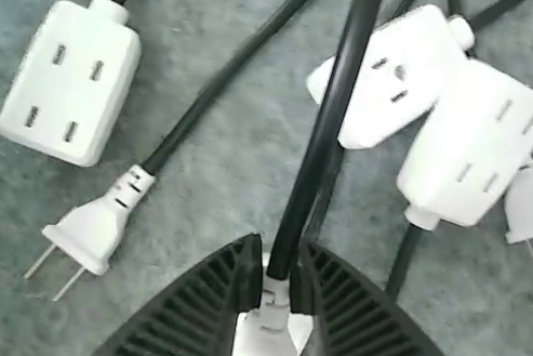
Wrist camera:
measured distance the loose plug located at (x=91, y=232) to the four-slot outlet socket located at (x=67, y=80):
5.1 cm.
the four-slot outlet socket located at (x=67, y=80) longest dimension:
5.6 cm.
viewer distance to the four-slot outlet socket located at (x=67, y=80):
16.0 cm.
